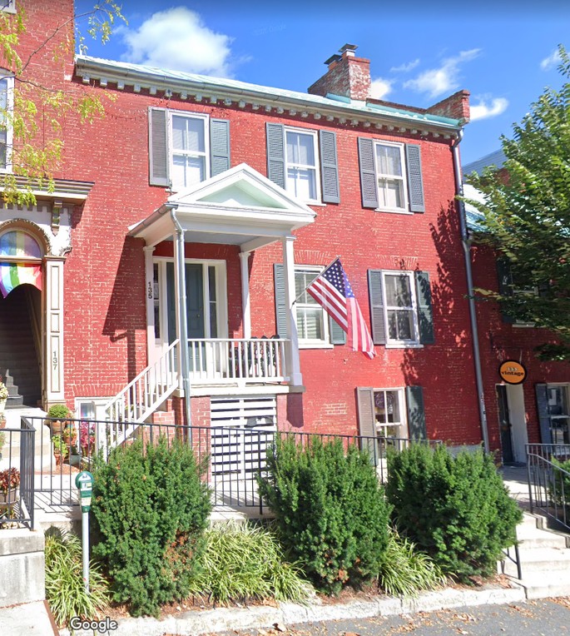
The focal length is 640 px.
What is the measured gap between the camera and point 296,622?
6.87 meters

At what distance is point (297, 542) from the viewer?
24.8ft

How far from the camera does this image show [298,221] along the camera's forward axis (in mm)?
12625

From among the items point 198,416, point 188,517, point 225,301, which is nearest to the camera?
point 188,517

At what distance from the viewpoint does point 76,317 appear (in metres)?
12.2

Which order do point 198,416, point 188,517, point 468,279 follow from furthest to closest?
1. point 468,279
2. point 198,416
3. point 188,517

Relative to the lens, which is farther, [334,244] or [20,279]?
[334,244]

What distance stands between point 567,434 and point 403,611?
38.7ft

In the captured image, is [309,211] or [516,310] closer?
[309,211]

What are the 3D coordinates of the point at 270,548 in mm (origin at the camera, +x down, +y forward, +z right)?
(2691, 7500, -175)

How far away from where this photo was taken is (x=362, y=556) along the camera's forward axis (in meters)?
7.45

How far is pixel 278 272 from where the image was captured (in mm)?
14281

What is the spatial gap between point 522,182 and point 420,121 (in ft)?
10.9

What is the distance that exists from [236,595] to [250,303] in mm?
7639

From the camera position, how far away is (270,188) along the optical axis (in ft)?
40.7

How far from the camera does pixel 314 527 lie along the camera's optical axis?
7.44 meters

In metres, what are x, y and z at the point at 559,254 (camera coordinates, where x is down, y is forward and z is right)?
(-1.39, 13.97, 5.98)

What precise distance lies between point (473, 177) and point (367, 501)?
10.7 meters

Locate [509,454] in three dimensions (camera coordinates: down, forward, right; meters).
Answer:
(3.58, 16.89, 5.92)

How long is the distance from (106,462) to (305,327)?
7931 mm

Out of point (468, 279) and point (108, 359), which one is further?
point (468, 279)

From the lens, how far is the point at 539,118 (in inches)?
582

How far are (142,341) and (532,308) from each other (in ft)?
28.6
